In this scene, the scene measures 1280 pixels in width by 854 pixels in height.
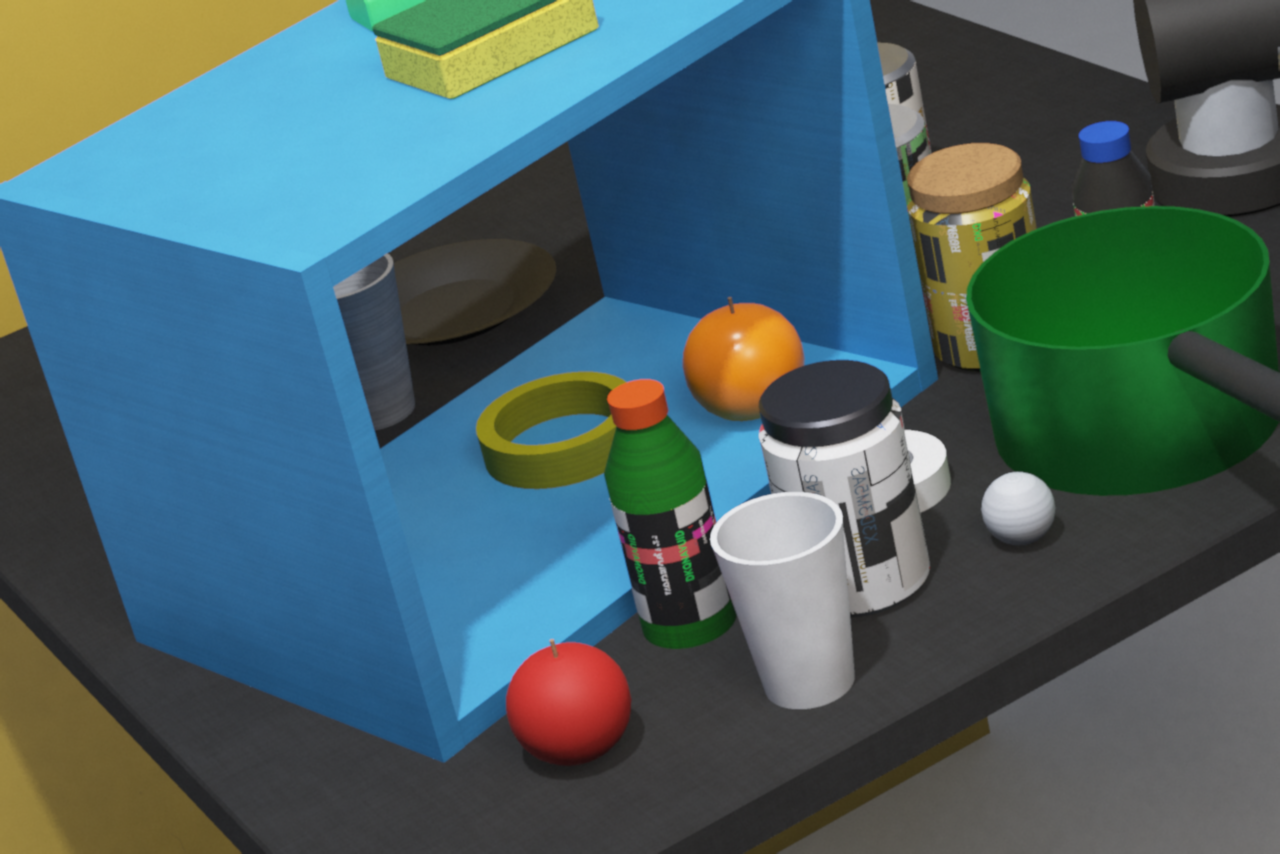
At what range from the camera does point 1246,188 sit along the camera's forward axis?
189.8 centimetres

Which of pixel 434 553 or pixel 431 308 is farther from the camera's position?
pixel 431 308

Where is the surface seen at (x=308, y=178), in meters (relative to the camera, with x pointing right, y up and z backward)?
(-0.170, 0.127, -1.520)

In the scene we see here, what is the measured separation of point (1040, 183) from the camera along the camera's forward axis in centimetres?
201.5

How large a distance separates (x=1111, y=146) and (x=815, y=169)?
0.602 feet

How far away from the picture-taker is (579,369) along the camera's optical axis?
6.172ft

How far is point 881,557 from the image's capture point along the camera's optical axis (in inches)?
61.97

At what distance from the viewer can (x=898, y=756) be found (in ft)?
4.978

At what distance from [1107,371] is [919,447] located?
13.9 cm

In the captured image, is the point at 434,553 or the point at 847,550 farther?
the point at 434,553

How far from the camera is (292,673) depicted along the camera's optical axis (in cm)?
162.2

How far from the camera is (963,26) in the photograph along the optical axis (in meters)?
2.285

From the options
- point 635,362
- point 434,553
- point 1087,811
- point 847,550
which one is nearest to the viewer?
point 847,550

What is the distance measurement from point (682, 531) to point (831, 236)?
0.946 feet

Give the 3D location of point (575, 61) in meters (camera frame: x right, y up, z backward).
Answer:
(-0.034, 0.195, -1.585)

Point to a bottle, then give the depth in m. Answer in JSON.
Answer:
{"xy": [664, 521], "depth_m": 1.566}

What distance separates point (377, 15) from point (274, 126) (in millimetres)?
123

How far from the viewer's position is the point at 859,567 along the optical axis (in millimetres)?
1574
